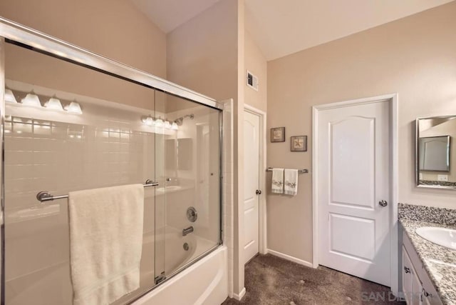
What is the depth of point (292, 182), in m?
2.336
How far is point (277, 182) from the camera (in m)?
2.434
